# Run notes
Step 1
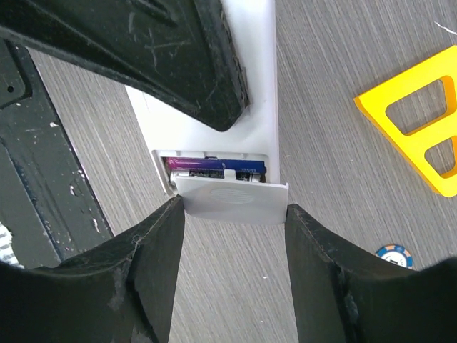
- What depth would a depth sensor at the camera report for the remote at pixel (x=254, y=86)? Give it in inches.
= 3.9
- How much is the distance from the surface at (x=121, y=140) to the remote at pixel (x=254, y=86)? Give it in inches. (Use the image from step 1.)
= 9.4
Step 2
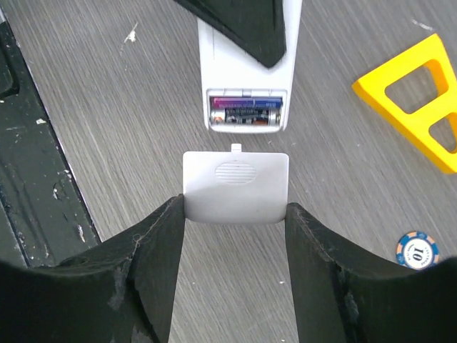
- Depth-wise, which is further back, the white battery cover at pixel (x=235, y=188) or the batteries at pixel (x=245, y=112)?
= batteries
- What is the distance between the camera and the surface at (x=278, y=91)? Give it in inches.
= 7.2
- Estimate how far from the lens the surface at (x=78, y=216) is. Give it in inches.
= 10.9
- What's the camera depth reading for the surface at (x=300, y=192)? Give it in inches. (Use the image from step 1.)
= 11.9
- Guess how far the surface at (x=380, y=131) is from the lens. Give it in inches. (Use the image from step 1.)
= 11.4
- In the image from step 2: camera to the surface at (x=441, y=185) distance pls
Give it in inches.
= 11.3
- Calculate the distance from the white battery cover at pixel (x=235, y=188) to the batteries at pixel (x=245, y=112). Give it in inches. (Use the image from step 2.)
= 2.6
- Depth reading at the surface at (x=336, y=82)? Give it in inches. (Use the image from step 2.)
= 11.7
